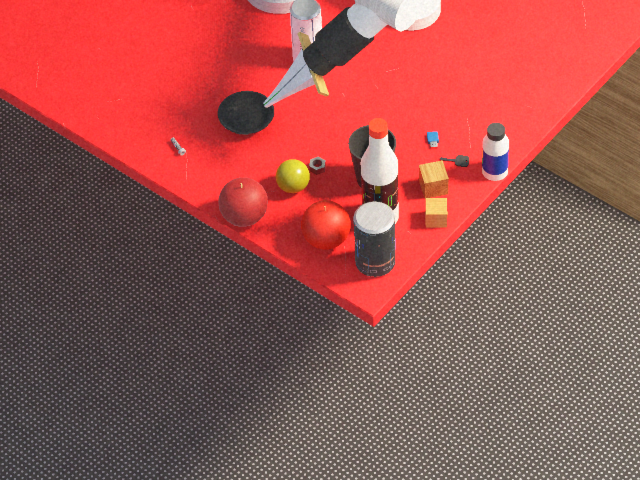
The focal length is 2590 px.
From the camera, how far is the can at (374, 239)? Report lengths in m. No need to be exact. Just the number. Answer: 4.1
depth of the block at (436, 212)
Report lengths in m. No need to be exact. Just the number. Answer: 4.3
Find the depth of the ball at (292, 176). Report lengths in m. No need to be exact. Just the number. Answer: 4.3
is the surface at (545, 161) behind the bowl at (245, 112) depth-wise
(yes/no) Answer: yes
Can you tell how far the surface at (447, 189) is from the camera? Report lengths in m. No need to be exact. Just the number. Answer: 4.3
